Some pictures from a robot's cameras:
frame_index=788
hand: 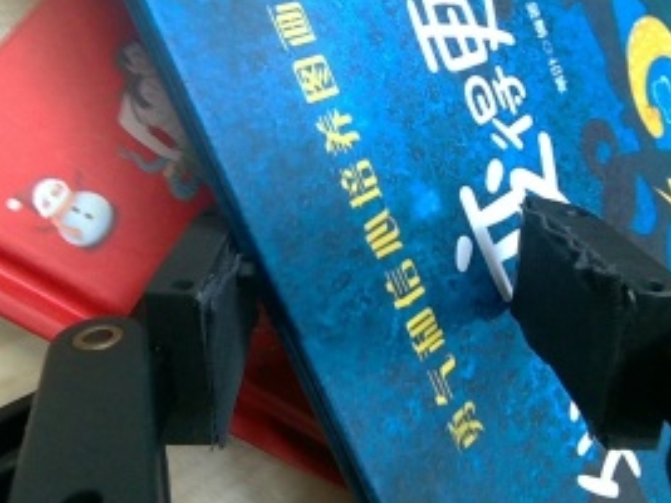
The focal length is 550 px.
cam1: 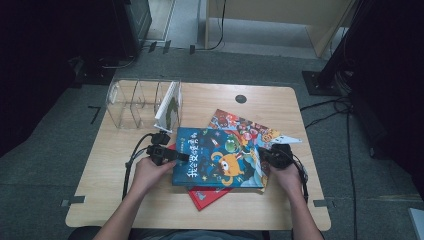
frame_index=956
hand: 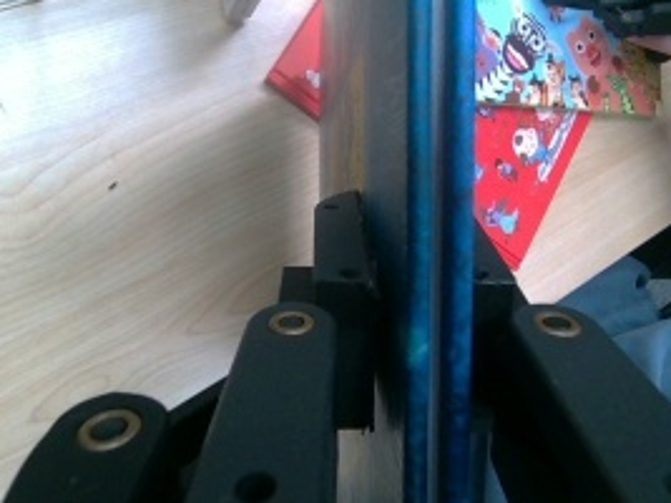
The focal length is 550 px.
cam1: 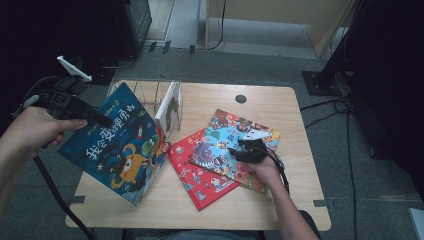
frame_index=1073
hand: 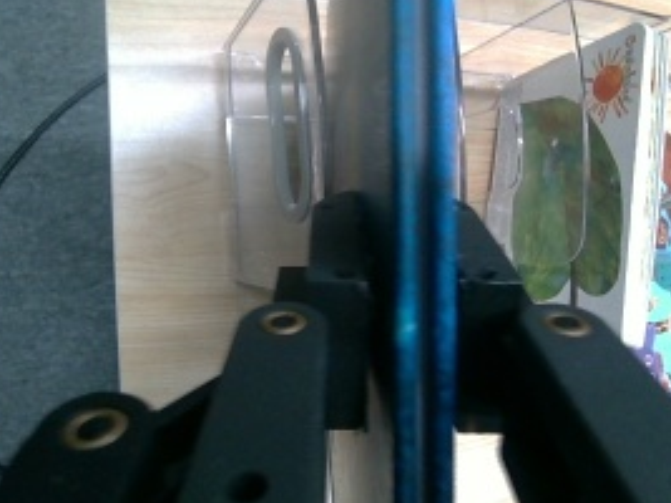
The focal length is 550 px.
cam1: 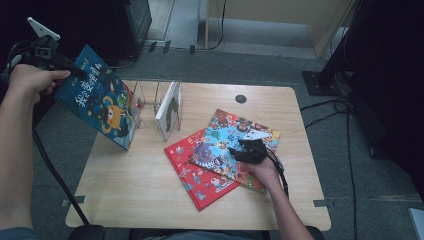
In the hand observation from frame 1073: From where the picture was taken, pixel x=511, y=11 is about 295 mm away.
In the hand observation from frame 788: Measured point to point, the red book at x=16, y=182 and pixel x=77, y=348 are 41 mm apart.
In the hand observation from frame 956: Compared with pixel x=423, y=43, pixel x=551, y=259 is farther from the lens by 400 mm.
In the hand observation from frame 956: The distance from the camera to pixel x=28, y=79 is 300 mm.
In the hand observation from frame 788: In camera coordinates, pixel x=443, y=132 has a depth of 99 mm.
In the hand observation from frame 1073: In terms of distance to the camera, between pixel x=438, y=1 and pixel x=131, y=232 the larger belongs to pixel x=131, y=232.
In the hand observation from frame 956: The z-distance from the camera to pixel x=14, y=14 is 295 mm.
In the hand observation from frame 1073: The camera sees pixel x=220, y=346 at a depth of 335 mm.
